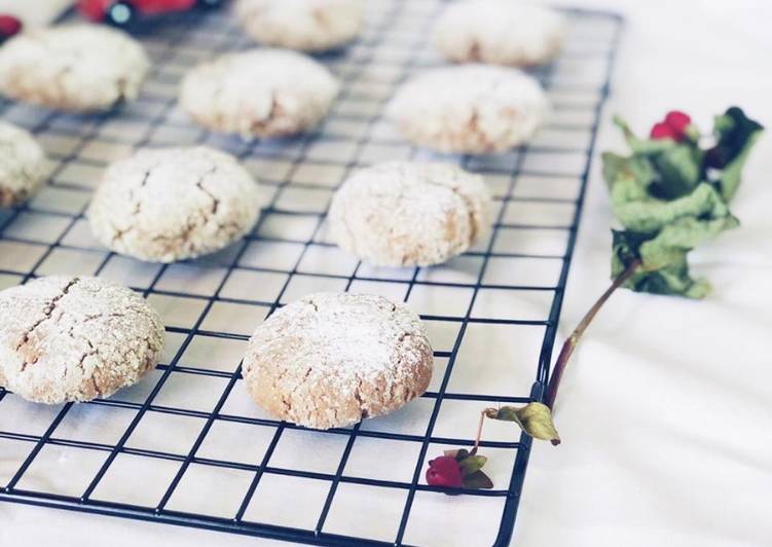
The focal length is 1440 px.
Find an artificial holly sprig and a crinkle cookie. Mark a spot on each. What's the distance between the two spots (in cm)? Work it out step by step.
Artificial holly sprig: pixel (646, 243), depth: about 43.2 cm
Crinkle cookie: pixel (337, 359), depth: about 38.4 cm
Difference across the image: about 9.6 cm
Depth difference = 43.2 - 38.4 = 4.8 cm
Total distance = sqrt(difference across the image^2 + depth difference^2) = sqrt(9.6^2 + 4.8^2) = 10.7 cm
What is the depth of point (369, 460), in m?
0.377
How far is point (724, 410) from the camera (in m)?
0.395
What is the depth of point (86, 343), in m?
0.391
